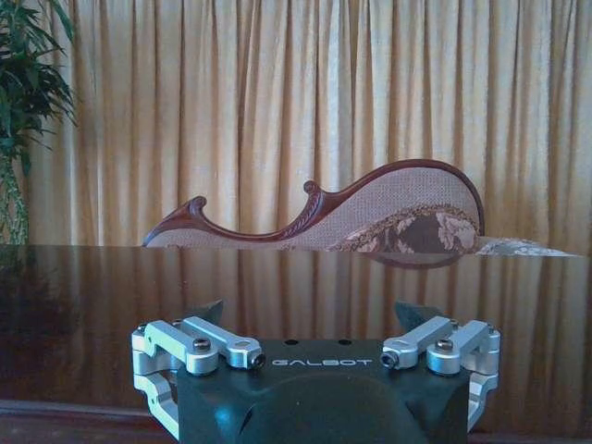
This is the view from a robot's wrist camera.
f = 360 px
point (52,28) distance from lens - 2.30 m.
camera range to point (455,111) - 2.21 m.
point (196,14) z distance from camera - 2.28 m.
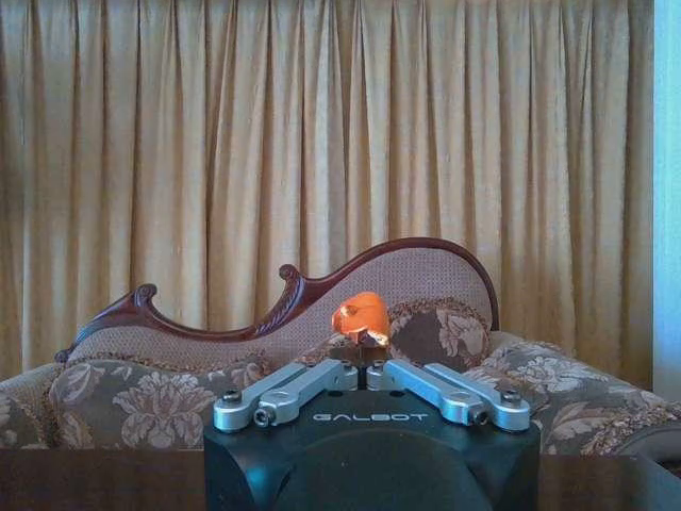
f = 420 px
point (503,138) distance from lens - 2.17 m.
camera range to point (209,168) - 2.15 m.
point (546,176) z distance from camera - 2.19 m.
